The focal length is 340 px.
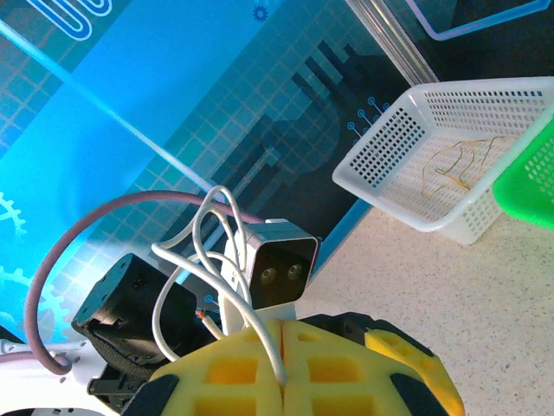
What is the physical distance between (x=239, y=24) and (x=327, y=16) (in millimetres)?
186

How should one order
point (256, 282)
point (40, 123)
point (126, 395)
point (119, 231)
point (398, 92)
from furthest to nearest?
point (398, 92), point (119, 231), point (40, 123), point (126, 395), point (256, 282)

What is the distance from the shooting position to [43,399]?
0.300m

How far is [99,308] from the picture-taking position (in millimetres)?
204

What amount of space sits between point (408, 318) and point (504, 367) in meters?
0.140

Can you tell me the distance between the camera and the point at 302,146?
737mm

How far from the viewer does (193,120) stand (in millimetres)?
657

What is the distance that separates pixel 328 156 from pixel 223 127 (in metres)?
0.241

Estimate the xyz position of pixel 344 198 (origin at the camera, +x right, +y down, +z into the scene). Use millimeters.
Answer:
(157, -30, 802)

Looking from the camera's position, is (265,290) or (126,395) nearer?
(265,290)

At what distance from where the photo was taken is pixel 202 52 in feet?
2.076

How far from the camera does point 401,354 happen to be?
191 millimetres

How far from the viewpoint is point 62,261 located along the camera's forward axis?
646mm

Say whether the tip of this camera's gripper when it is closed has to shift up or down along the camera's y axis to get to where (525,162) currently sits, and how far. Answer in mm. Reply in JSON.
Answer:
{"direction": "up", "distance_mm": 94}

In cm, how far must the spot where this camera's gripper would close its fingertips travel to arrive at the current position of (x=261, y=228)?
9.7

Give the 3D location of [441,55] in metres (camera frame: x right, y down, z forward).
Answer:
(0.339, -0.325, 0.698)

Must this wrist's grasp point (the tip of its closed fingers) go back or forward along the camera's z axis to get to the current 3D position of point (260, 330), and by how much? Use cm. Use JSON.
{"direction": "back", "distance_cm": 1.9}

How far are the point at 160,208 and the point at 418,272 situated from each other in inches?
19.31

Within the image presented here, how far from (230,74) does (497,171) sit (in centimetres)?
48.8

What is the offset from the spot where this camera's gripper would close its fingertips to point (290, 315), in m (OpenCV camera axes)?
(0.006, 0.027, 0.108)

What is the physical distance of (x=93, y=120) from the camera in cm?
60.5

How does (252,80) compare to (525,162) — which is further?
(252,80)

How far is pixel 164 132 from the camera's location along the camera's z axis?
64.6cm

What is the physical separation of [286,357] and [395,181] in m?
0.696

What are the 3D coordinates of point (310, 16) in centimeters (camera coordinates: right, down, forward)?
(6.5, -39.1, 67.7)

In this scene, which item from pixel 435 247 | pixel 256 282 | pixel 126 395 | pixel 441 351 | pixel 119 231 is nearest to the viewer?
pixel 256 282

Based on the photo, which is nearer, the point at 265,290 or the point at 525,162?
the point at 265,290
